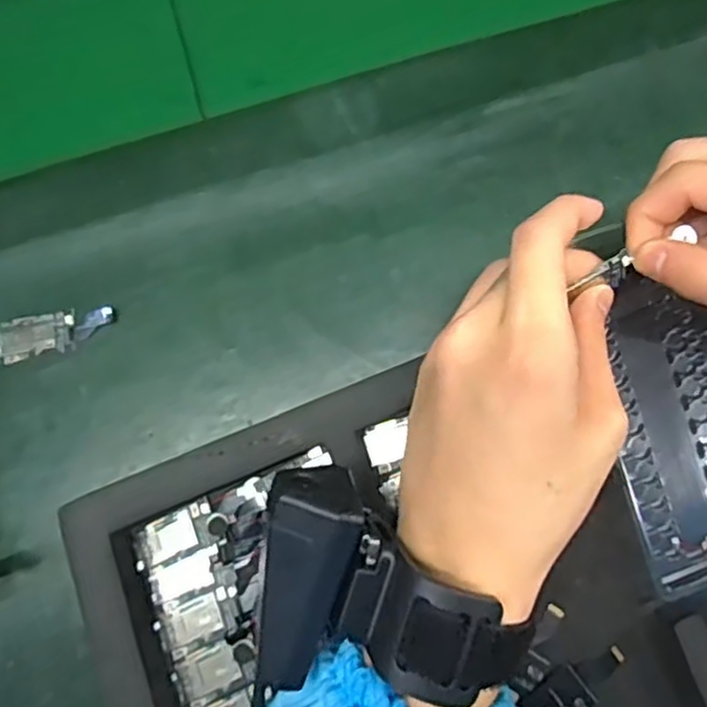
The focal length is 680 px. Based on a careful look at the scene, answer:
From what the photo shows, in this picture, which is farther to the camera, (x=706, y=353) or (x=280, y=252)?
(x=280, y=252)

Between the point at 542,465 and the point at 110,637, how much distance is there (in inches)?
9.05

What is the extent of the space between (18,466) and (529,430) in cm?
27.6

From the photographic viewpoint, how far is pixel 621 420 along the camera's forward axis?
0.246m

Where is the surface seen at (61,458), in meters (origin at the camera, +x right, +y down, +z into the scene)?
(-0.145, 0.049, 0.381)

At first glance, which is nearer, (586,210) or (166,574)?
(586,210)

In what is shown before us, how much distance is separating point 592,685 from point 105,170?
359mm

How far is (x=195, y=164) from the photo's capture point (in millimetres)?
385

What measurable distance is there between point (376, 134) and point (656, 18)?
186 mm

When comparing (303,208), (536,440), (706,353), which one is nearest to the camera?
(536,440)

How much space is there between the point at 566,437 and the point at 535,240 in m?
0.068

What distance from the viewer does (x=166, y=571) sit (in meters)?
0.354

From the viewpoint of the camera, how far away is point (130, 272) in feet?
1.270

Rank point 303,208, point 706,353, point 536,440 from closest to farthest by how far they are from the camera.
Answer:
point 536,440 → point 706,353 → point 303,208

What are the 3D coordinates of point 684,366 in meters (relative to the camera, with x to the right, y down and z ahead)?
(0.158, 0.006, 0.312)

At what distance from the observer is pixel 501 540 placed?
0.770 feet

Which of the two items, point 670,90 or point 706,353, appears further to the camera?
point 670,90

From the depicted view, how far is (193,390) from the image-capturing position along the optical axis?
1.239 feet

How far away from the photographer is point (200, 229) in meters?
0.385

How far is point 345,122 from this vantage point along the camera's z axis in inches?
14.95

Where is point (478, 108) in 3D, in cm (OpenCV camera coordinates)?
(7.2, -14.1, 37.1)

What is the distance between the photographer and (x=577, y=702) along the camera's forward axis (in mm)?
327

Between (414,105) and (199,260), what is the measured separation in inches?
5.88
